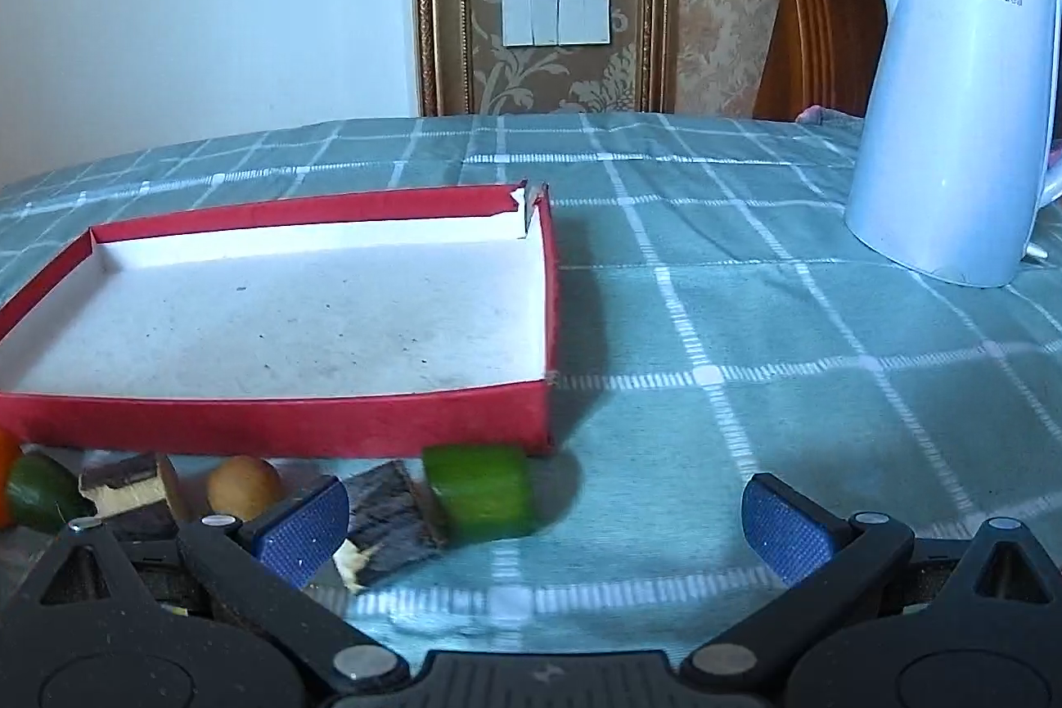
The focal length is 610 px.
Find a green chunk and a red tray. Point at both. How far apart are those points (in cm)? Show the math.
Green chunk: at (482, 493), depth ≈ 17.7 cm
Red tray: at (249, 419), depth ≈ 20.0 cm
Gap in the image plane ≈ 8.9 cm
Depth gap = 20.0 - 17.7 = 2.3 cm
Distance = √(gap in the image plane² + depth gap²) = √(8.9² + 2.3²) = 9.2 cm
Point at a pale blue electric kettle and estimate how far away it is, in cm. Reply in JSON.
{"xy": [969, 117], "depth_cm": 30.6}
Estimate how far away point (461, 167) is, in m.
0.504
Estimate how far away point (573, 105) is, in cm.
93.6
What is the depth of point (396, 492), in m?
0.168
